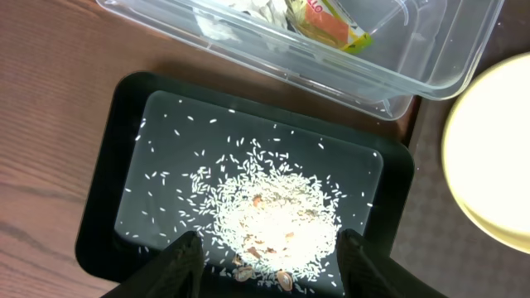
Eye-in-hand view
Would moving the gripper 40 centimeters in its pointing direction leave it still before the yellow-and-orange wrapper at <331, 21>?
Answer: no
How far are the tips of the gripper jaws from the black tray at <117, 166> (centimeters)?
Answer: Estimated at 22.1 centimeters.
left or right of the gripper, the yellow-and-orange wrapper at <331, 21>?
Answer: Right, no doubt.
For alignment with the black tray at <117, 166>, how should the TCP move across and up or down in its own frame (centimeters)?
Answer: Go 14.5 centimeters to the left and 5.8 centimeters down.
